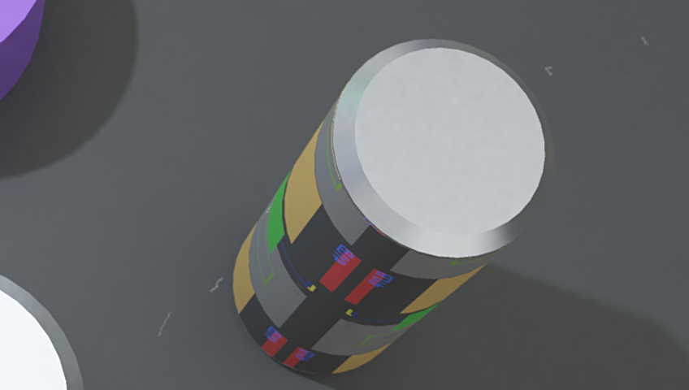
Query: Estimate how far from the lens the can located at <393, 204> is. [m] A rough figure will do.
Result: 0.35 m
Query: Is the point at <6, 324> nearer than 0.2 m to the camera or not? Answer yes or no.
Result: No
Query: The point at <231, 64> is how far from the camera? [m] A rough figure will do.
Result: 0.50 m
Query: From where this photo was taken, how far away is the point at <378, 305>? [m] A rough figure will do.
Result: 0.40 m
